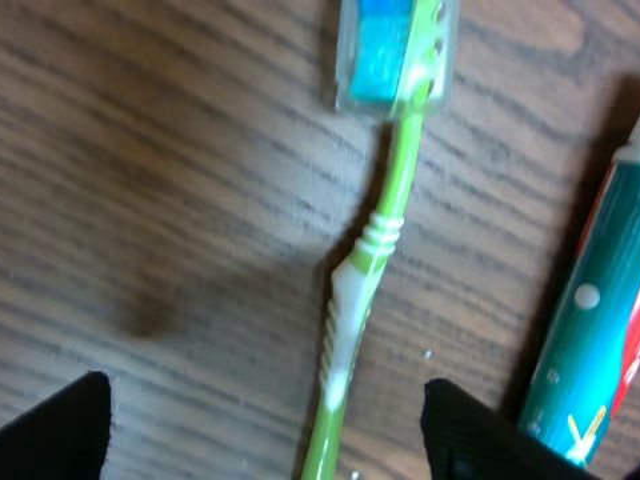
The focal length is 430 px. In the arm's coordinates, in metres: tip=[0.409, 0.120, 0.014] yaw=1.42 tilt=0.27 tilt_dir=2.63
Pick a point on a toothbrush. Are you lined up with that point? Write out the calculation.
Toothbrush: pixel (398, 32)
Where the gripper would land: (259, 347)
Gap right in the picture: about 0.028 m
Gap up in the picture: about 0.078 m
Picture right, in the arm's axes = (cos(yaw), sin(yaw)) = (cos(1.42), sin(1.42)) = (0.150, 0.989)
Picture up, in the arm's axes = (-sin(yaw), cos(yaw)) = (-0.989, 0.150)
Move = gap right * picture right + gap up * picture up = 0.028 * (0.150, 0.989) + 0.078 * (-0.989, 0.150) = (-0.073, 0.039) m
Goal = tip + move = (0.409, 0.120) + (-0.073, 0.039) = (0.336, 0.159) m
Distance to move = sqrt((-0.073)^2 + 0.039^2) = 0.083 m
Lined up (within 0.02 m)? 0.083 >= 0.02, so no
